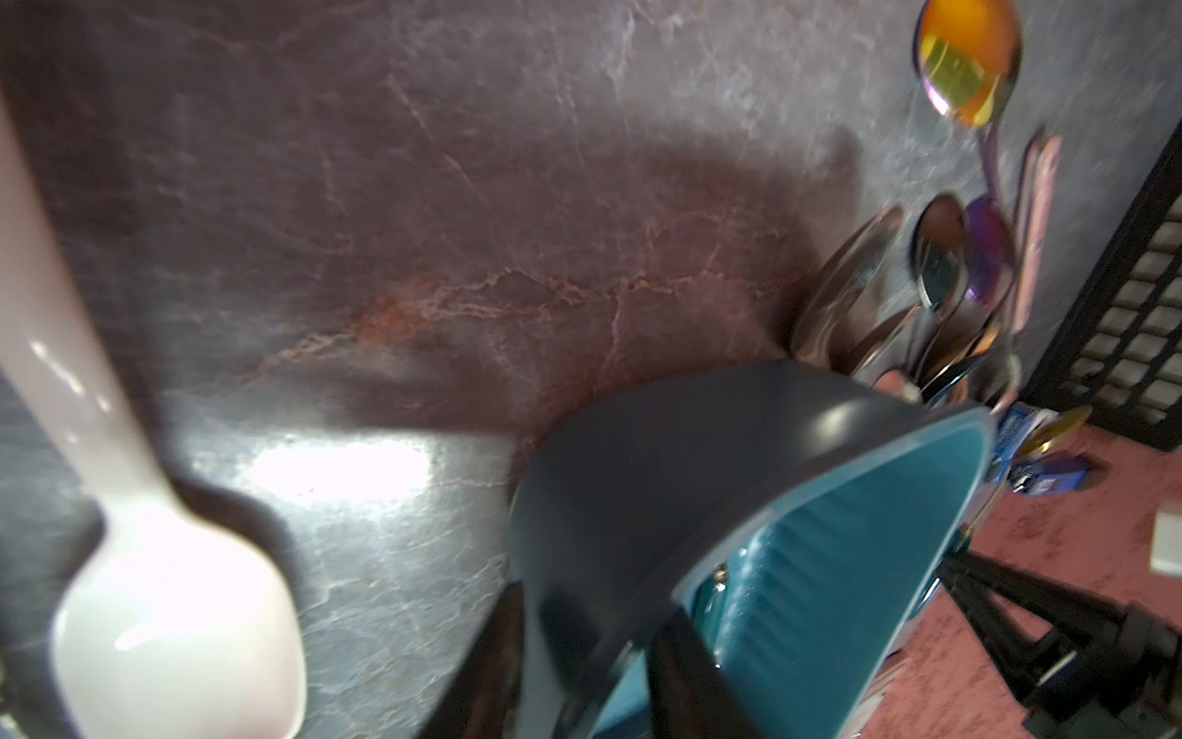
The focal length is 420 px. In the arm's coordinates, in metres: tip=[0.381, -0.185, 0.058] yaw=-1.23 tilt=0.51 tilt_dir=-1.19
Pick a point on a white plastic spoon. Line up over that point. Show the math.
White plastic spoon: at (178, 650)
Where the gripper would land: (518, 484)
Gap right in the image ~ -0.079 m
Gap up in the image ~ -0.001 m
Image right, in the arm's axes = (cos(yaw), sin(yaw)) = (cos(-1.23), sin(-1.23)) = (0.334, -0.942)
Image up, in the arm's axes = (-sin(yaw), cos(yaw)) = (0.942, 0.334)
Move = gap right * image right + gap up * image up = -0.079 * (0.334, -0.942) + (-0.001) * (0.942, 0.334) = (-0.027, 0.074) m
New position = tip + move = (0.381, -0.185) + (-0.027, 0.074) = (0.354, -0.111) m
Length of the move = sqrt((-0.027)**2 + 0.074**2) = 0.079 m
Lined up before the move (within 0.02 m)? 0.079 >= 0.02, so no
